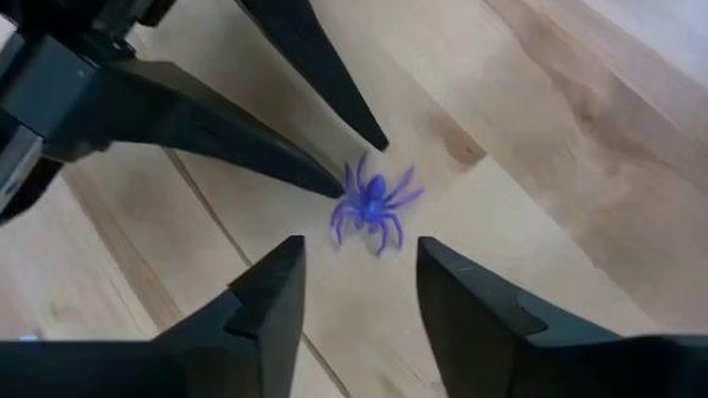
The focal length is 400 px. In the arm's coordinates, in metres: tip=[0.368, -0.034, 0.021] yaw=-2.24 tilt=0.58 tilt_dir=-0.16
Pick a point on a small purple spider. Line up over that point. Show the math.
Small purple spider: pixel (370, 206)
Where the gripper would land: (383, 256)
Error right in the image ≈ -0.004 m
Error up in the image ≈ 0.016 m
Image right, in the arm's axes = (cos(yaw), sin(yaw)) = (cos(-2.24), sin(-2.24)) = (-0.620, -0.784)
Image up, in the arm's axes = (-sin(yaw), cos(yaw)) = (0.784, -0.620)
Move = error right × image right + error up × image up = -0.004 × (-0.620, -0.784) + 0.016 × (0.784, -0.620) = (0.015, -0.007) m
Goal = tip + move = (0.368, -0.034) + (0.015, -0.007) = (0.383, -0.041) m
Length of the move = √(0.015² + (-0.007)²) = 0.017 m
Lined up before moving (within 0.02 m)? 0.017 < 0.02, so yes
